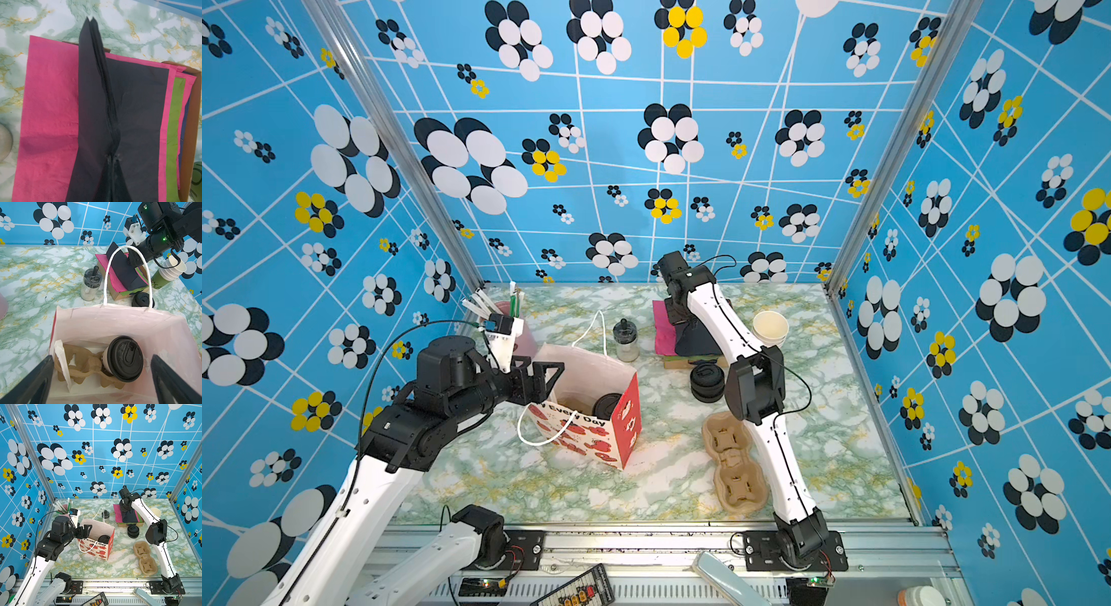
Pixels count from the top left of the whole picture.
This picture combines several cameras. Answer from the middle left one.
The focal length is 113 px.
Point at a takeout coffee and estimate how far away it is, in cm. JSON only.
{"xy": [124, 359], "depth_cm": 24.7}
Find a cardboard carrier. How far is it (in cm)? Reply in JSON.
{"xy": [81, 364], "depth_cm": 31.7}
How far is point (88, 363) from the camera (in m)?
0.296
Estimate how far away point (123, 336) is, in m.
0.277
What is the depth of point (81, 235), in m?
0.589
